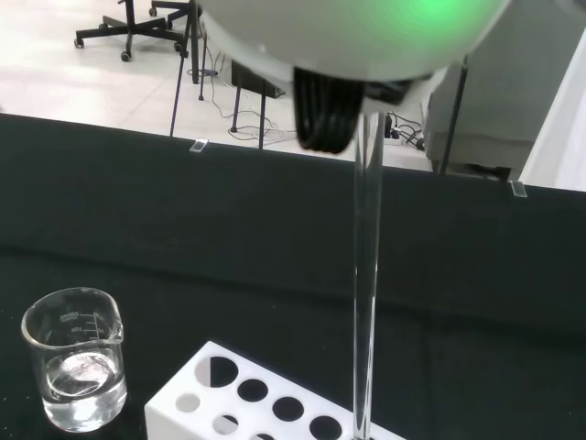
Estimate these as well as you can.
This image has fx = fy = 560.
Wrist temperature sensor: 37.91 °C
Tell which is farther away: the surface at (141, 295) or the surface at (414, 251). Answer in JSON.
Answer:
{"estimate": "surface at (414, 251)"}
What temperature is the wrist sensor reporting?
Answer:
The wrist sensor reports 37.91 °C.
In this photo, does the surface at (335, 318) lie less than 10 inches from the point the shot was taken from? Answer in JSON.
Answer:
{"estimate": false}
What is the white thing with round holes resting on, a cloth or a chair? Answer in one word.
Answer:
Cloth
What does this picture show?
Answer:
It shows a lab-like setup on a black surface, with a beaker of clear liquid and a clear tube held upright over a white rack with holes.
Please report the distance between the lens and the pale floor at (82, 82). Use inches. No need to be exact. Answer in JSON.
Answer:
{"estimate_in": 117}
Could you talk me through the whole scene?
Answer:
A clear glass beaker with some clear liquid stands on a black-covered surface, near a white rack with round holes. A clear, slender tube runs down to the rack from a white device with a green glow at the top. Behind the table there is a pale floor with chair bases on wheels, thin dark legs and loose cables.
